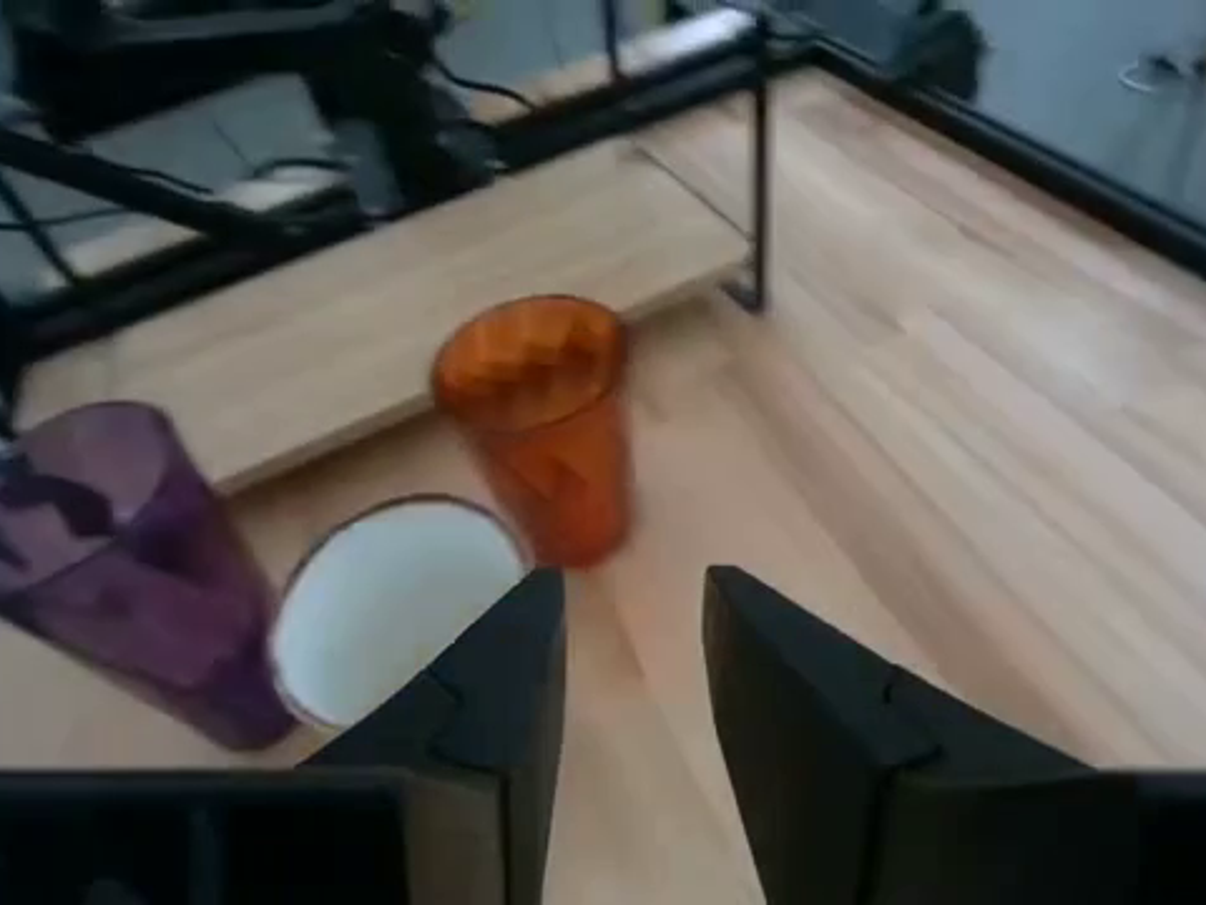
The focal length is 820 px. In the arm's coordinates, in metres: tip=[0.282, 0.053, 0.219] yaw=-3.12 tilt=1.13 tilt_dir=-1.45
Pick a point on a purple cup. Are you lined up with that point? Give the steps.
Purple cup: at (111, 566)
Where the gripper would land if lowered straight down: below the image
Error right in the image ~ -0.185 m
Error up in the image ~ 0.097 m
Image right, in the arm's axes = (cos(yaw), sin(yaw)) = (cos(-3.12), sin(-3.12)) = (-1.000, -0.022)
Image up, in the arm's axes = (-sin(yaw), cos(yaw)) = (0.022, -1.000)
Move = error right * image right + error up * image up = -0.185 * (-1.000, -0.022) + 0.097 * (0.022, -1.000) = (0.187, -0.093) m
New position = tip + move = (0.282, 0.053) + (0.187, -0.093) = (0.469, -0.040) m
Distance to move = sqrt(0.187**2 + (-0.093)**2) = 0.209 m
Lined up (within 0.02 m)? 0.209 >= 0.02, so no
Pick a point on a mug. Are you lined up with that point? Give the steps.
Mug: at (388, 617)
Where the gripper would land if lowered straight down: below the image
Error right in the image ~ -0.099 m
Error up in the image ~ 0.087 m
Image right, in the arm's axes = (cos(yaw), sin(yaw)) = (cos(-3.12), sin(-3.12)) = (-1.000, -0.022)
Image up, in the arm's axes = (-sin(yaw), cos(yaw)) = (0.022, -1.000)
Move = error right * image right + error up * image up = -0.099 * (-1.000, -0.022) + 0.087 * (0.022, -1.000) = (0.101, -0.085) m
New position = tip + move = (0.282, 0.053) + (0.101, -0.085) = (0.383, -0.032) m
Distance to move = sqrt(0.101**2 + (-0.085)**2) = 0.132 m
Lined up (within 0.02 m)? 0.132 >= 0.02, so no
